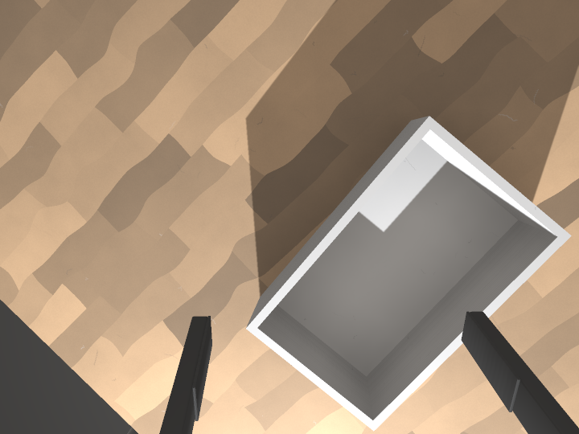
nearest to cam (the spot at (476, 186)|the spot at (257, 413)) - The spot at (476, 186).
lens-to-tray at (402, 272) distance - 27.7cm.
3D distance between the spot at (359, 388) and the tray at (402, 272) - 7.8cm.
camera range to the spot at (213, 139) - 27.7cm.
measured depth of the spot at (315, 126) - 26.9cm.
